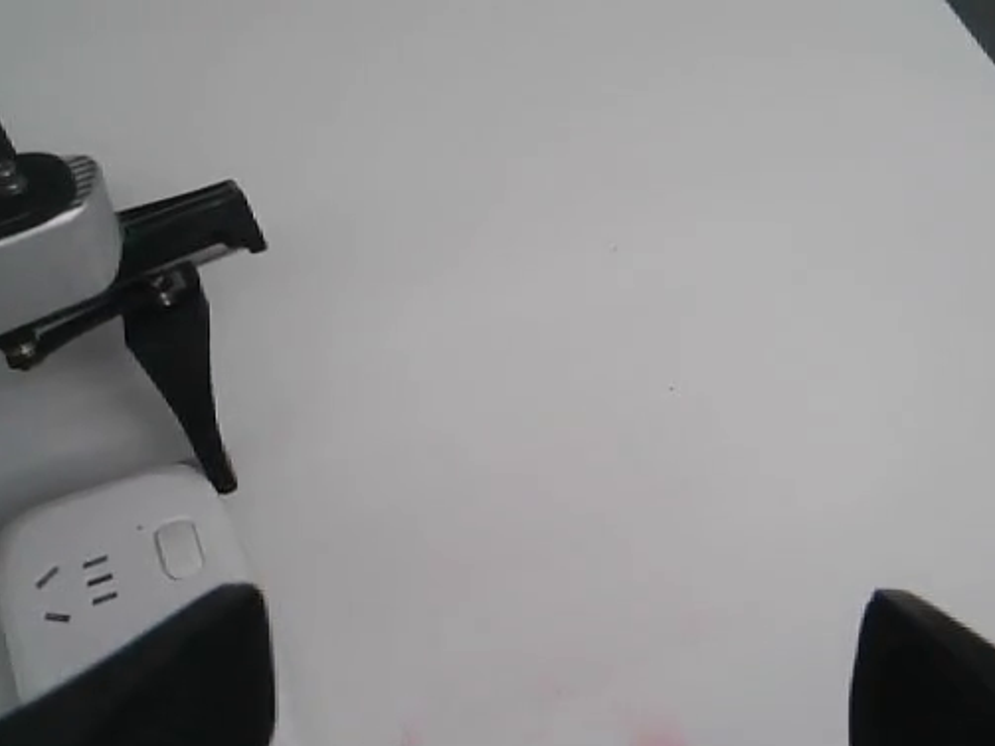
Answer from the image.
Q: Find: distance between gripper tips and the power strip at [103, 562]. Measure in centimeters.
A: About 23.8 centimeters
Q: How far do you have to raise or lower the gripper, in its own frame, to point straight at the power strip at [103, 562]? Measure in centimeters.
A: Down: 7.3 centimeters
